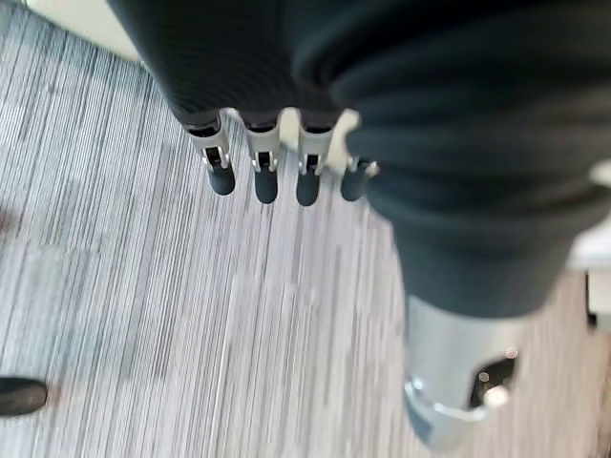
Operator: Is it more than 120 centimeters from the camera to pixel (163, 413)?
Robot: No
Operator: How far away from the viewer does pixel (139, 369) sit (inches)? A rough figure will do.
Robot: 24 inches
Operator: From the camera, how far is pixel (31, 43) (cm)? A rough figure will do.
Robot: 49 centimeters
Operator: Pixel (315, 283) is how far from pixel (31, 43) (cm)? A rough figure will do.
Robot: 79 centimeters
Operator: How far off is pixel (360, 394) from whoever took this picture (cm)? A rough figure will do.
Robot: 108 centimeters
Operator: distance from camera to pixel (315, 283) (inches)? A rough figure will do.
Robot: 36 inches
